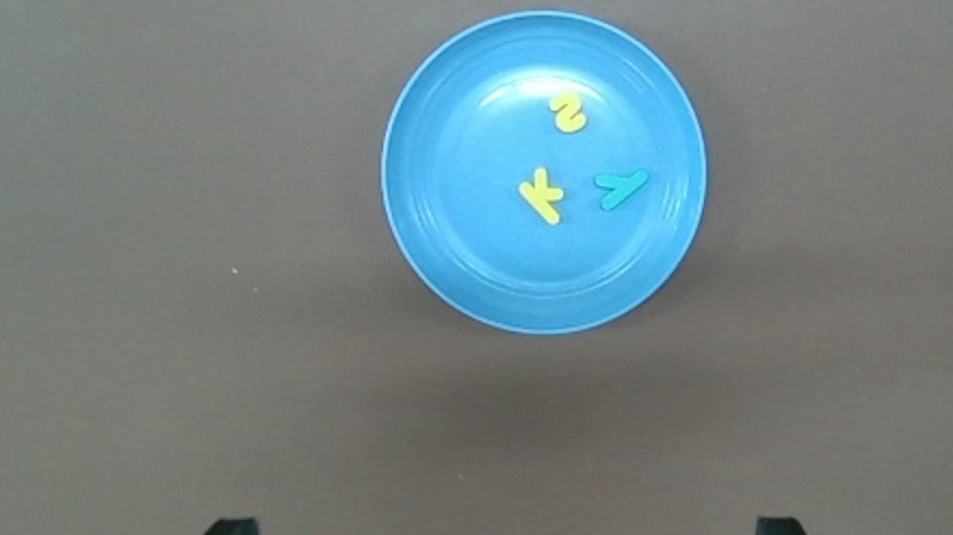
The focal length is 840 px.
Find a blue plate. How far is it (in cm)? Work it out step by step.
Position in the image: (544, 150)
Edges: (429, 57), (657, 286)
Size in the image = sqrt((657 - 429)**2 + (286 - 57)**2) = 323 px
True size ~ 19.7 cm
Distance = focal length * true size / size in the image = 840 * 19.7 / 323 = 51.2 cm
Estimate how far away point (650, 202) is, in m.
0.529
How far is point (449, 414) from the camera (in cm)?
55.7
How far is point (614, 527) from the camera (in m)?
0.569
